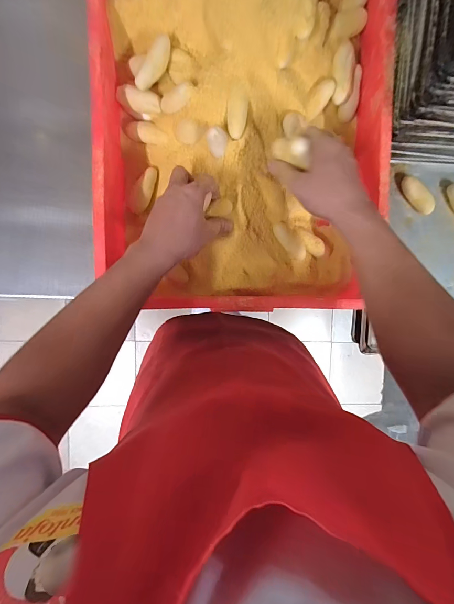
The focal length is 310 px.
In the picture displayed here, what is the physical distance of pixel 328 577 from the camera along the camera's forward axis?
0.472ft

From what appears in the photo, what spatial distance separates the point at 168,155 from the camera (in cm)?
48.7

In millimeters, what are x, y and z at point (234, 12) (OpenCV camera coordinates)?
(9, -380, 401)

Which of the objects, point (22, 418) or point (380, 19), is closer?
point (22, 418)

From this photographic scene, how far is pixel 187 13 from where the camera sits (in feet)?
1.401

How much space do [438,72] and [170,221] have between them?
347 mm

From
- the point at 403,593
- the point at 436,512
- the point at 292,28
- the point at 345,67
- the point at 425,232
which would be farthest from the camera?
the point at 425,232

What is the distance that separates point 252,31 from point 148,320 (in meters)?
1.165

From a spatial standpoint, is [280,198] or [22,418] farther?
[280,198]

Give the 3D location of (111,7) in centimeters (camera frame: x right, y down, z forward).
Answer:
(-16.2, -41.6, 43.0)

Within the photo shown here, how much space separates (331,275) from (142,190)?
0.343 meters

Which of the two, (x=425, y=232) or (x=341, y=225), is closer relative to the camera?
(x=341, y=225)

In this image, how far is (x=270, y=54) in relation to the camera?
42.2cm

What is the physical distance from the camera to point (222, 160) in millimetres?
446

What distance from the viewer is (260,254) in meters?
0.482

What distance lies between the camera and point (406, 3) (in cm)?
42.6

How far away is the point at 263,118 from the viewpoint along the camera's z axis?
1.471 feet

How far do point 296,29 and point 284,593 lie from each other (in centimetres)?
57.4

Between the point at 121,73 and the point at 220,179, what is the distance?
8.99 inches

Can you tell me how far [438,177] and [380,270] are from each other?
35.6cm

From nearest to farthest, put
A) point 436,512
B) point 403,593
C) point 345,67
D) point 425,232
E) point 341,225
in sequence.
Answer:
point 403,593 → point 436,512 → point 341,225 → point 345,67 → point 425,232

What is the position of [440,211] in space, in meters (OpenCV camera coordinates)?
(0.383, -0.162, 0.549)

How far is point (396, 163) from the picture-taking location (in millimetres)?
538
